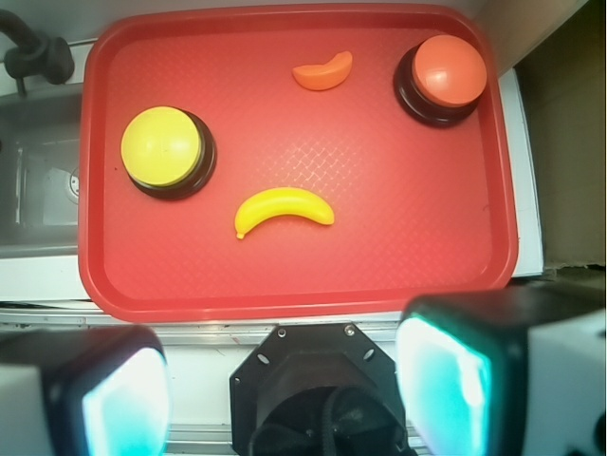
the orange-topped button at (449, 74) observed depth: 28 cm
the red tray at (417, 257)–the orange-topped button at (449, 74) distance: 17 cm
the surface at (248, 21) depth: 31 cm
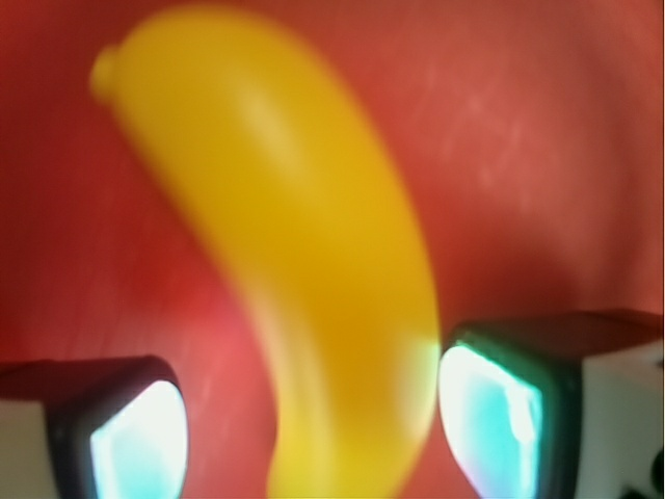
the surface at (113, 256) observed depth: 8 cm
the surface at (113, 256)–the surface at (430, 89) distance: 8 cm
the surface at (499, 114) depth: 8 cm
